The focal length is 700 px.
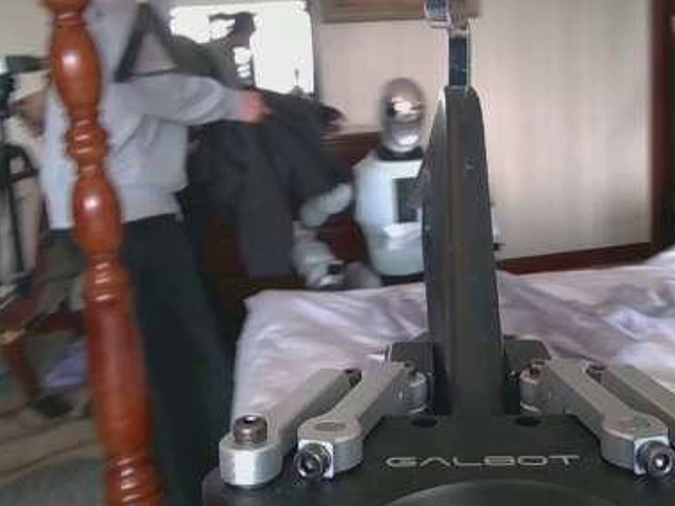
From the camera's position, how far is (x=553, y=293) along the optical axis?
147.9 centimetres

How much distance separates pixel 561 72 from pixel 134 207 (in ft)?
9.021

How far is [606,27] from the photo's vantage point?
3.526 meters

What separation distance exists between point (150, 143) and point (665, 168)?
9.970ft

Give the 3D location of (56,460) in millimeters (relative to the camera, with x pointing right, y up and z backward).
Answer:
(-871, -644, -2374)

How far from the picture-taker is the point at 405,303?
156.6 centimetres

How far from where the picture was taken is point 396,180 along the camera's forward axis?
6.917ft

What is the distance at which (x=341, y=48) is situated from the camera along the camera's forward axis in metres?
3.442

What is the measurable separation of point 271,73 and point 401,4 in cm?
73.2

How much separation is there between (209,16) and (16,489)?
2.127 m

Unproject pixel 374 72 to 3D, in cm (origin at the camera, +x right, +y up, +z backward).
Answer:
(19.2, 91.3, -348.7)

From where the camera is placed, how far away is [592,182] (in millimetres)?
3736

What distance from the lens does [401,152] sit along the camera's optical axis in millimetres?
2101

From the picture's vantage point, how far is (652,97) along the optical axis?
3598 mm

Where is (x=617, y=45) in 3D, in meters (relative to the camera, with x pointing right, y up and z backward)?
(1.504, 1.116, -3.555)

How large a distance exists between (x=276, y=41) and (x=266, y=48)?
63 mm

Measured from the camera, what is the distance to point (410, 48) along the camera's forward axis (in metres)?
3.474

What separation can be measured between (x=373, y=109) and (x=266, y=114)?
1.869 m
